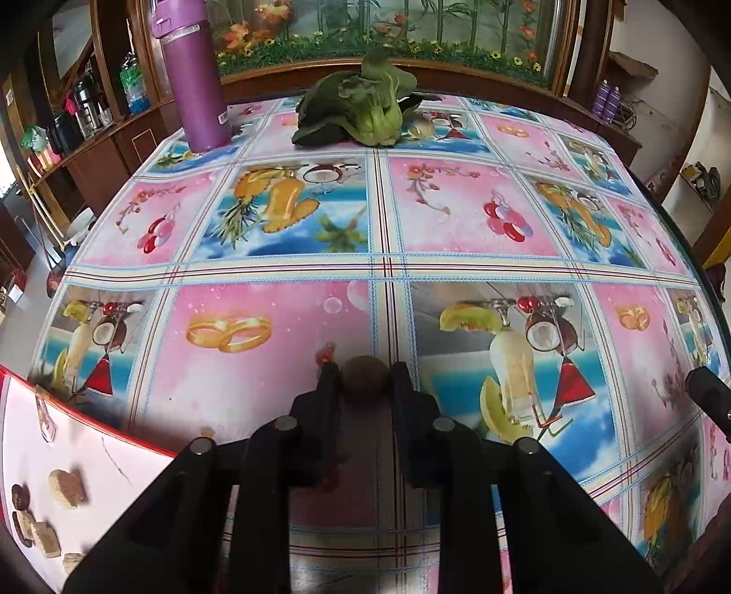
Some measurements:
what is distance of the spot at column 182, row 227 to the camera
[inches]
7 inches

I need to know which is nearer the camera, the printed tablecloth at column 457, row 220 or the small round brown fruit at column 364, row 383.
the small round brown fruit

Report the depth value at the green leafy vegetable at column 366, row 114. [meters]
0.22 meters

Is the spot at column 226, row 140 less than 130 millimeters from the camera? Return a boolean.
false

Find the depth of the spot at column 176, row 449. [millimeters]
102 millimeters

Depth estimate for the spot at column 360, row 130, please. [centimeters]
24 centimeters

